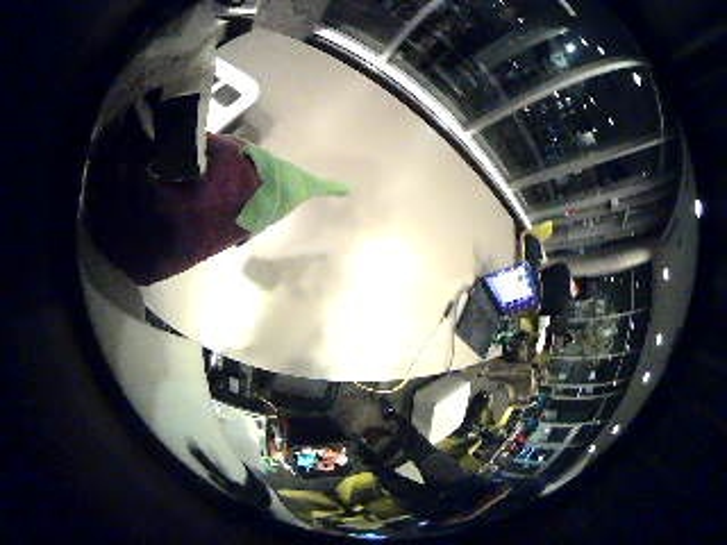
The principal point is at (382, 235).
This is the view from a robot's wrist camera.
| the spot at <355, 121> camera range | 18.3in. |
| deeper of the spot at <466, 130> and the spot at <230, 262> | The spot at <466, 130>. |
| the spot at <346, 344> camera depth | 13.5in. |
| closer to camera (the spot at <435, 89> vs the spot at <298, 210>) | The spot at <298, 210>. |
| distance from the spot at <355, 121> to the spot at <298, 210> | 12.9in. |
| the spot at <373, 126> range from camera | 19.7in. |
